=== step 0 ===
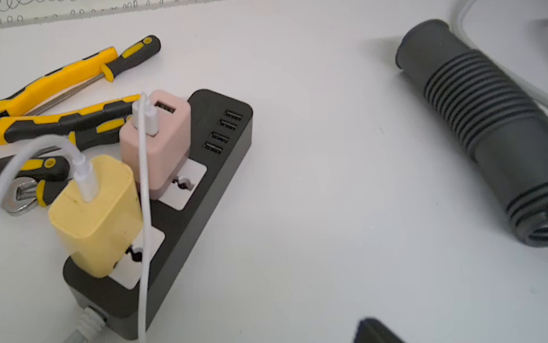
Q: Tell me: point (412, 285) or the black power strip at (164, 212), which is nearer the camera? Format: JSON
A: {"answer": "black power strip at (164, 212)"}
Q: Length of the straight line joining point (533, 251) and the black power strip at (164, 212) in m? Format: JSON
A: {"answer_m": 0.204}
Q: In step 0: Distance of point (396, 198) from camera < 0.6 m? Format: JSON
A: {"answer": true}
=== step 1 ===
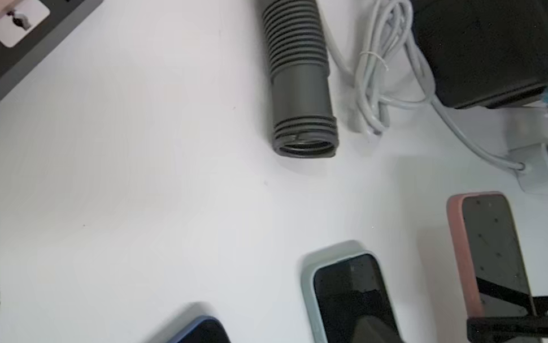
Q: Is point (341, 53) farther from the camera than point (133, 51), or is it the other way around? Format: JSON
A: {"answer": "point (341, 53)"}
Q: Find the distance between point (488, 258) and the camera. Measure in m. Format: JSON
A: {"answer_m": 0.338}
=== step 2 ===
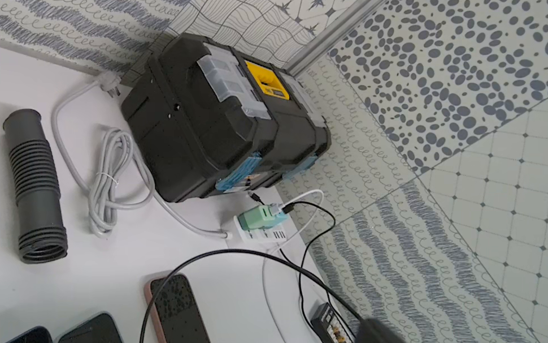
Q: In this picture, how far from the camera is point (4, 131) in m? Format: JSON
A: {"answer_m": 0.371}
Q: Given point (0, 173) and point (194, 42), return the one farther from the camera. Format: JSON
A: {"answer": "point (194, 42)"}
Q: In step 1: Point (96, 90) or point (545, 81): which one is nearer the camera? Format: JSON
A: {"answer": "point (96, 90)"}
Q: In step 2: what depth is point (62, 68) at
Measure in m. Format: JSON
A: {"answer_m": 0.504}
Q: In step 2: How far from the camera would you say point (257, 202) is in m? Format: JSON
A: {"answer_m": 0.776}
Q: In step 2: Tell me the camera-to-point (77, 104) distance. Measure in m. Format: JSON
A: {"answer_m": 0.493}
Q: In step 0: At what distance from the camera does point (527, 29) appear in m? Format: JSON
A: {"answer_m": 0.389}
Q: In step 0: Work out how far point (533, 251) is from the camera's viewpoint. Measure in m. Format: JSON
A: {"answer_m": 0.258}
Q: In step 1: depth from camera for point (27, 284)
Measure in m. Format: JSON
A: {"answer_m": 0.175}
